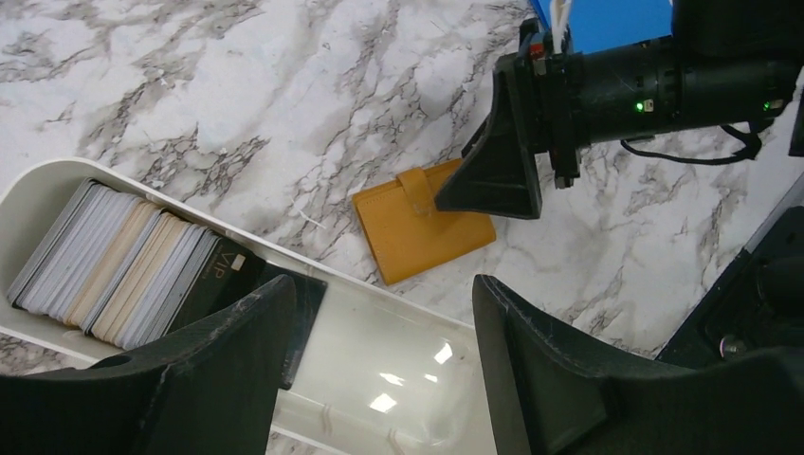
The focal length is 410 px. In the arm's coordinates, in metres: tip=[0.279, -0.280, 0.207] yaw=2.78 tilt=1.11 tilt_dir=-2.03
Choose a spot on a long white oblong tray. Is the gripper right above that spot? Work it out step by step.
Long white oblong tray: pixel (386, 395)
Going straight down, the gripper lands at: (347, 307)
Gap right in the picture ~ 0.033 m
Gap up in the picture ~ -0.069 m
Picture right, in the arm's axes = (cos(yaw), sin(yaw)) = (cos(2.78), sin(2.78)) = (-0.935, 0.354)
Picture up, in the arm's axes = (-sin(yaw), cos(yaw)) = (-0.354, -0.935)
Move = gap right * picture right + gap up * picture up = 0.033 * (-0.935, 0.354) + (-0.069) * (-0.354, -0.935) = (-0.006, 0.076) m
New position = tip + move = (0.279, -0.280) + (-0.006, 0.076) = (0.273, -0.204) m
Length of the move = sqrt((-0.006)**2 + 0.076**2) = 0.076 m
Lined up (within 0.02 m)? 0.076 >= 0.02, so no
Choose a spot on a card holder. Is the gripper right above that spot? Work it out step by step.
Card holder: pixel (420, 236)
Going straight down, the gripper lands at: (347, 307)
Gap right in the picture ~ 0.056 m
Gap up in the picture ~ 0.058 m
Picture right, in the arm's axes = (cos(yaw), sin(yaw)) = (cos(2.78), sin(2.78)) = (-0.935, 0.354)
Picture up, in the arm's axes = (-sin(yaw), cos(yaw)) = (-0.354, -0.935)
Move = gap right * picture right + gap up * picture up = 0.056 * (-0.935, 0.354) + 0.058 * (-0.354, -0.935) = (-0.073, -0.034) m
New position = tip + move = (0.279, -0.280) + (-0.073, -0.034) = (0.206, -0.314) m
Length of the move = sqrt((-0.073)**2 + (-0.034)**2) = 0.081 m
Lined up (within 0.02 m)? 0.081 >= 0.02, so no
